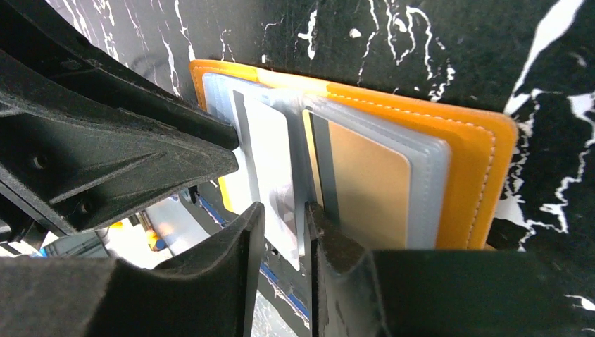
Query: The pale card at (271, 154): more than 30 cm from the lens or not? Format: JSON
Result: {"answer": false}
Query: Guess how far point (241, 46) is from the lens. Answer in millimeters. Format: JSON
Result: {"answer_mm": 139}
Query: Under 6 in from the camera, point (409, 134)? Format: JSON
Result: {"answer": true}
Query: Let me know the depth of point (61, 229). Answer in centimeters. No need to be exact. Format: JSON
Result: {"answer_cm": 14}
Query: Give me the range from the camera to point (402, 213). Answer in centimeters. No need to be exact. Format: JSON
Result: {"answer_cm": 10}
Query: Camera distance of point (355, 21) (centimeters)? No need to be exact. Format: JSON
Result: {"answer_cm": 9}
